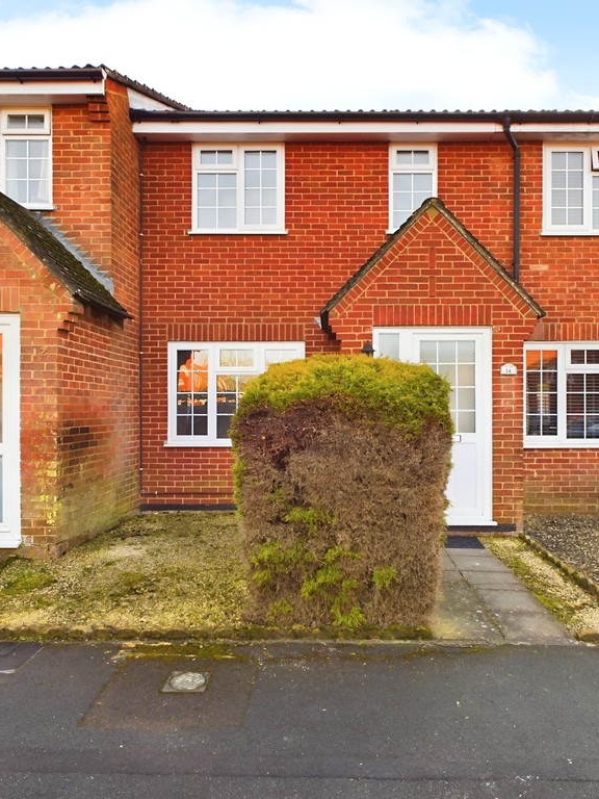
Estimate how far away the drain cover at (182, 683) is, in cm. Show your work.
Opposite edges: (165, 682), (207, 682)
Actual span: about 27.5 cm
Span in the image = 207 - 165 = 42 px
Focal length: about 550 px
Distance from the camera = focal length * actual span / span in the image = 550 * 27.5 / 42 = 360.1 cm
